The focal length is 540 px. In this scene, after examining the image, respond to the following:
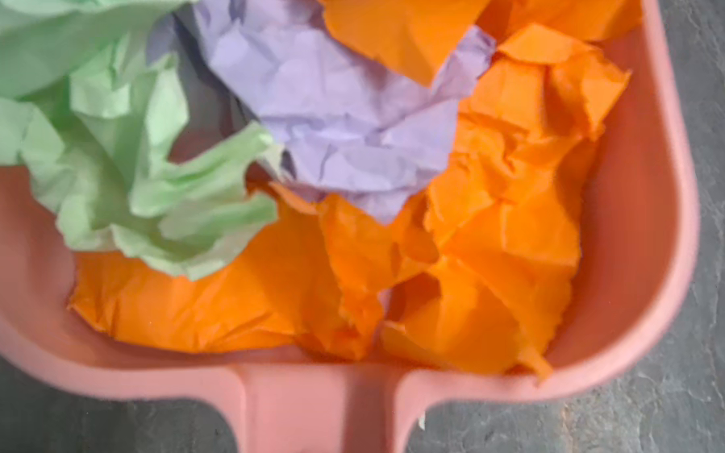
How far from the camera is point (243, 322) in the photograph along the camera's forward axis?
103mm

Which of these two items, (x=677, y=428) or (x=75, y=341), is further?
(x=677, y=428)

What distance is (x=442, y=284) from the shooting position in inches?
3.87

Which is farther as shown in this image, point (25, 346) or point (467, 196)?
point (467, 196)

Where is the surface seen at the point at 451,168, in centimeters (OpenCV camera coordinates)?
(1.6, -1.0, 10.2)

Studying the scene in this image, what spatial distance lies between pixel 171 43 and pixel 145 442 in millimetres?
221

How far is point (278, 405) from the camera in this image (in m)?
0.082

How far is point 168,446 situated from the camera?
25.4cm

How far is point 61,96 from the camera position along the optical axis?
3.33 inches

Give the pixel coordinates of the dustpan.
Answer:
(667, 207)

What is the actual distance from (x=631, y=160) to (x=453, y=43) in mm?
49

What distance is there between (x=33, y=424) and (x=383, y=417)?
0.242 m

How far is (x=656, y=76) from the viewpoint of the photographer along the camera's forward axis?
109mm

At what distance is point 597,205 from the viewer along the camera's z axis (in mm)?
120

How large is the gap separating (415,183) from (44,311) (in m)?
0.072

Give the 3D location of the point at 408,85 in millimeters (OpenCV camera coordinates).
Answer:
(8, -23, 94)

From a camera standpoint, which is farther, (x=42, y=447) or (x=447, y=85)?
(x=42, y=447)

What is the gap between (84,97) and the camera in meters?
0.080
